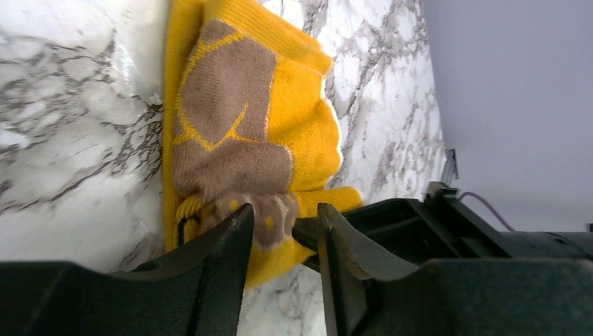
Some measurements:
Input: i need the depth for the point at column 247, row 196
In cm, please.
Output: 15.8
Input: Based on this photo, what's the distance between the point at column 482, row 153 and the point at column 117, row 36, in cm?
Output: 77.6
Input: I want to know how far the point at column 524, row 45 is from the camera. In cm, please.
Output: 55.6
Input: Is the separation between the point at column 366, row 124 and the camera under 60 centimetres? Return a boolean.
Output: true
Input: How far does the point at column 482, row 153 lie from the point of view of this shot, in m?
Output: 0.711
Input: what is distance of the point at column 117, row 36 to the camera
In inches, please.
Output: 5.1
